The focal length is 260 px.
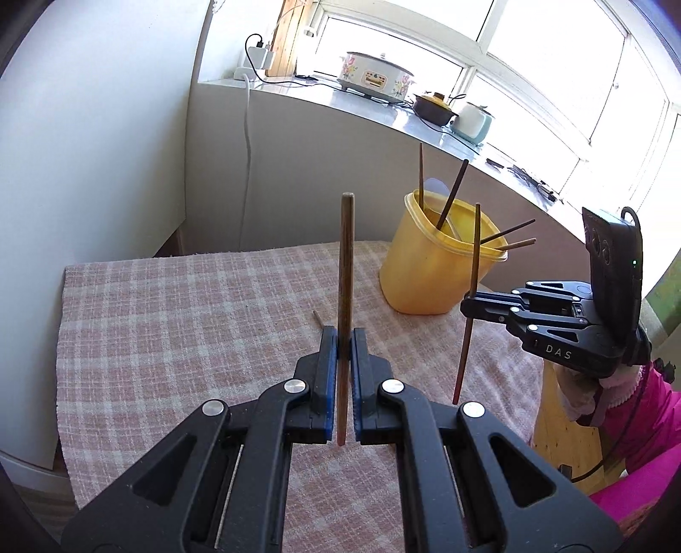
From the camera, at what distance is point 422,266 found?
34.7 cm

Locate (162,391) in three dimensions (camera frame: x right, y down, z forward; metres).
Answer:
(-0.183, 0.126, 0.202)

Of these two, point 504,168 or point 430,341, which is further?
point 504,168

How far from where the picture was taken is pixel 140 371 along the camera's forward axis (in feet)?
0.670

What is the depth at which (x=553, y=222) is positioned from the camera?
49.4 centimetres

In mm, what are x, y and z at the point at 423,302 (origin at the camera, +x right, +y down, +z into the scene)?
(123, 49, 375)

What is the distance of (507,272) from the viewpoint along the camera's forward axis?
0.610 m

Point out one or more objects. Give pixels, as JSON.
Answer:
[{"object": "brown chopstick", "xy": [344, 272]}]

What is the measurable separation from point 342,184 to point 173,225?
0.354m

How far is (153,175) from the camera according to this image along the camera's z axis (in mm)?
326

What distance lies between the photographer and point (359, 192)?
0.512 meters

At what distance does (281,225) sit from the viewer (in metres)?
0.576

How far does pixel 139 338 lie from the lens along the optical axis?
8.95 inches

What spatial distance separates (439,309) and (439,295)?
0.030 meters

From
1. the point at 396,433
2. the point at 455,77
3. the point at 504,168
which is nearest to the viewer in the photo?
the point at 396,433

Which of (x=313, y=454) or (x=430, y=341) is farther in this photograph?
(x=430, y=341)

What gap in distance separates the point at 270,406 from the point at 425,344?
0.324 meters

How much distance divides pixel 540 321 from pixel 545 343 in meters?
0.025
